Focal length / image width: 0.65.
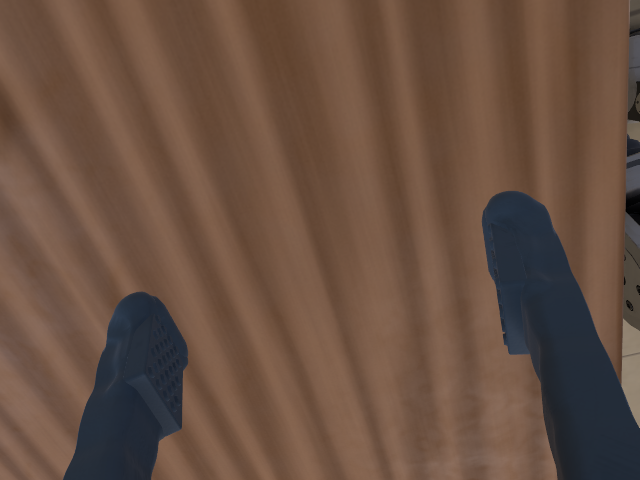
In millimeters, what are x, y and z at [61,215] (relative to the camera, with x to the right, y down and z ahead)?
(-202, -19, 328)

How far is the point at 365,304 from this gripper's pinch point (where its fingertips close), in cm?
23.9

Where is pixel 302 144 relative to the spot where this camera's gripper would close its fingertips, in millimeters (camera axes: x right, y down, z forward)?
(-14, -82, 169)

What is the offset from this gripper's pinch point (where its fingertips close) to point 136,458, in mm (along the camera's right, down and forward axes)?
(-41, 35, -43)

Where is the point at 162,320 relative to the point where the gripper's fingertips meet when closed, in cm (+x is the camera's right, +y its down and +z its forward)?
(-5.0, 1.2, -0.5)

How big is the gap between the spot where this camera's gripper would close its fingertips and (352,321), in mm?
249

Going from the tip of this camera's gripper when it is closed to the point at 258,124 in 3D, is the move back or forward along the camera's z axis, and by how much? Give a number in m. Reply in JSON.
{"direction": "forward", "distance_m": 0.163}

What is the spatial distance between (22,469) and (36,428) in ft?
0.239

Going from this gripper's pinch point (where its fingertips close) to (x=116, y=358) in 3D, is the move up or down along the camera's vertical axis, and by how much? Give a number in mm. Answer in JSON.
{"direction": "down", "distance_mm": 18}

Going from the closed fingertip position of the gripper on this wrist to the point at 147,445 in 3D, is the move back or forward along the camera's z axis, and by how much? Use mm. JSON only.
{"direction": "back", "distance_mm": 37}

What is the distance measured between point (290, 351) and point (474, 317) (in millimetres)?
169

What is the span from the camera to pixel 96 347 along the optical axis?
386 millimetres

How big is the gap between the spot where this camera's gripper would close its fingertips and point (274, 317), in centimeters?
24.7

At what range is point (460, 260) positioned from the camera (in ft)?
1.142

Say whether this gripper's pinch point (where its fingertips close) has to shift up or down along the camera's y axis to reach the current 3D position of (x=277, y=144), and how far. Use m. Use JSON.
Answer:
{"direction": "up", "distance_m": 0.082}

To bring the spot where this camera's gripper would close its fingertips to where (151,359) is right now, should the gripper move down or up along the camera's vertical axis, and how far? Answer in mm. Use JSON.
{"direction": "down", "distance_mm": 18}

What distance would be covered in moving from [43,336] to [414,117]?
1.216 feet

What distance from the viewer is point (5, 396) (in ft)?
1.354

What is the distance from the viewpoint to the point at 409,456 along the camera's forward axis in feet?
1.495

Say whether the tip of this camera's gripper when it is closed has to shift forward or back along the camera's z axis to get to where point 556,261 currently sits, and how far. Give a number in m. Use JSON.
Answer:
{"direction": "back", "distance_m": 0.040}
